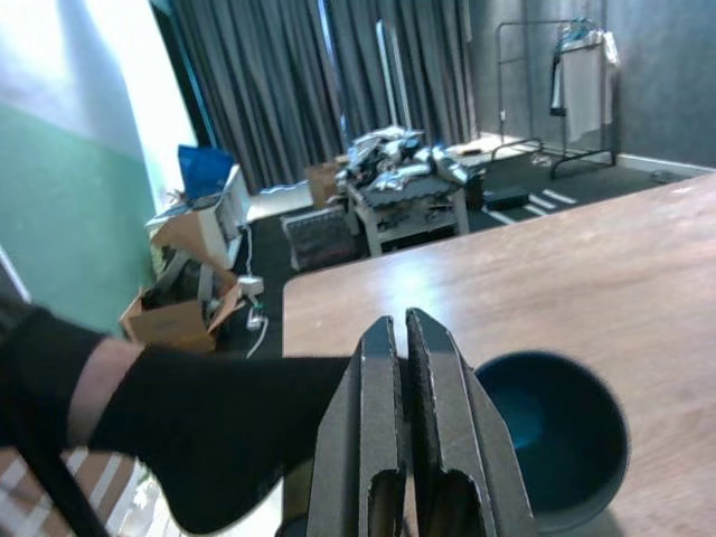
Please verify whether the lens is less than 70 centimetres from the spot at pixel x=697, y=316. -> yes
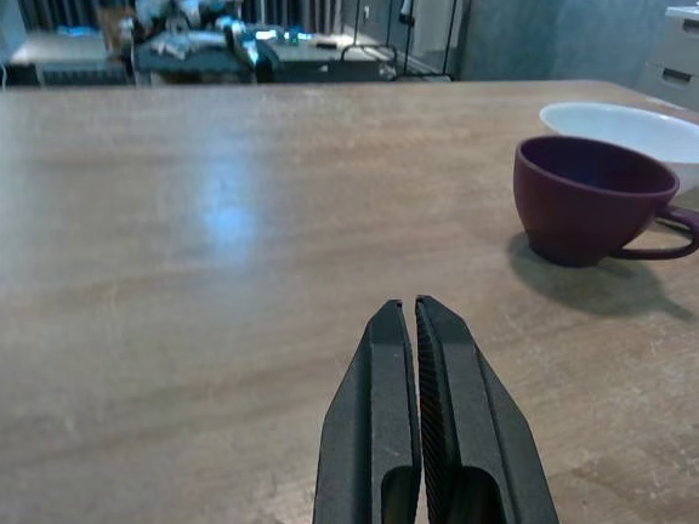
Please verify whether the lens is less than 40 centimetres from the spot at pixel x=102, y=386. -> yes
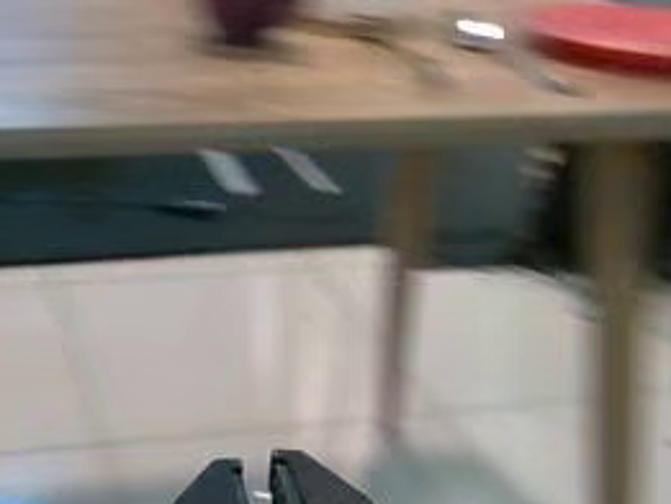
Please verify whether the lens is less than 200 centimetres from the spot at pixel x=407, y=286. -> yes
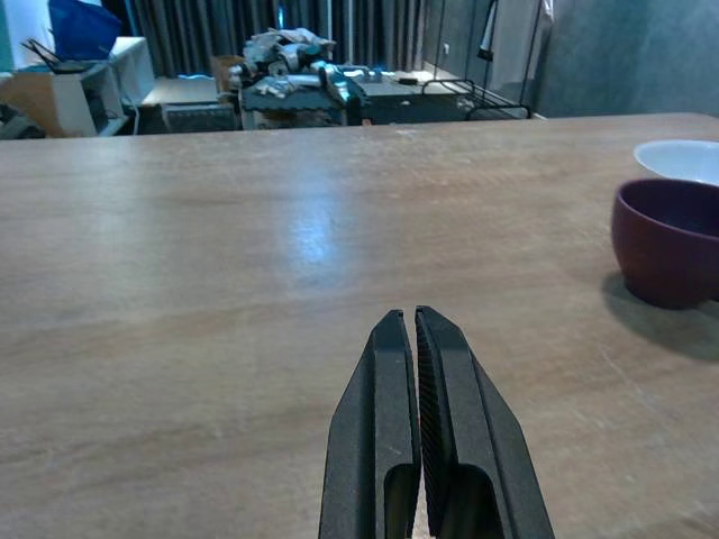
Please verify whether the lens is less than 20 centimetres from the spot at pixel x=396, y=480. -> yes
